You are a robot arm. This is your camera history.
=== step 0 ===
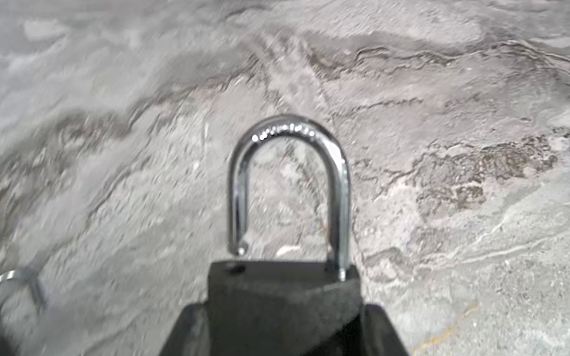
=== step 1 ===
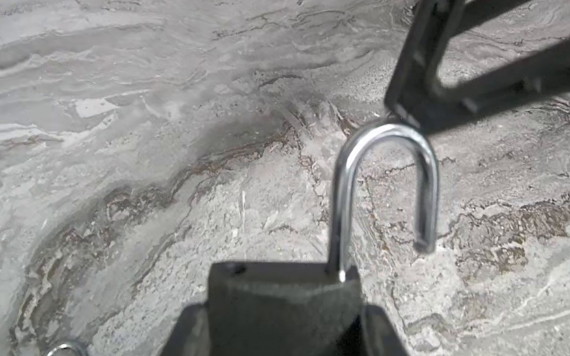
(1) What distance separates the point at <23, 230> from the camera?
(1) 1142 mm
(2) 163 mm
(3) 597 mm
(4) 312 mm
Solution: 4
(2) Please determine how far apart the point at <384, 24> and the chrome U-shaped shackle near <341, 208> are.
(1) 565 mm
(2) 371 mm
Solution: 2
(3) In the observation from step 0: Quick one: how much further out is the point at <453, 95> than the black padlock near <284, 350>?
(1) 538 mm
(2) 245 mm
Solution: 2
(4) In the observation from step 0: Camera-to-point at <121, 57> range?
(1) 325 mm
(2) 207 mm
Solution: 1
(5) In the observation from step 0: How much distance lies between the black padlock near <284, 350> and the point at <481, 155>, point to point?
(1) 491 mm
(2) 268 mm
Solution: 2
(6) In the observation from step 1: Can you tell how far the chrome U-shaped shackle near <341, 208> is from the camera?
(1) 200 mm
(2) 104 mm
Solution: 2
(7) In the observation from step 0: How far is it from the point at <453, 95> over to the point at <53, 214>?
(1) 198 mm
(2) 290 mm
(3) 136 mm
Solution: 2
